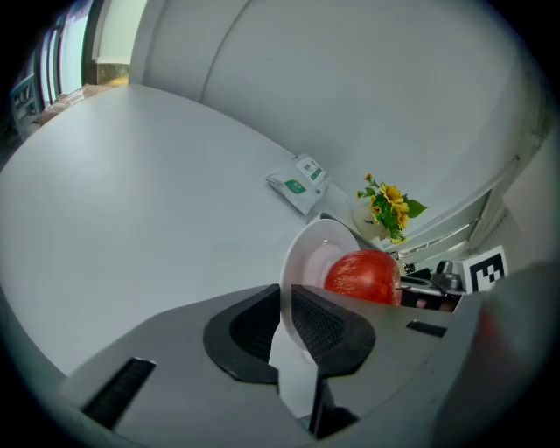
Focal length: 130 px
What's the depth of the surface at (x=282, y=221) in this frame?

0.234 m

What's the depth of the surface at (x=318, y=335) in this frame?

0.072 m

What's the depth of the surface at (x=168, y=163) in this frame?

0.161 m

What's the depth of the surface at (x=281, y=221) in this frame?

0.232 m

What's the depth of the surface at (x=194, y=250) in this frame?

0.137 m

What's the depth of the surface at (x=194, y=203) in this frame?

0.162 m

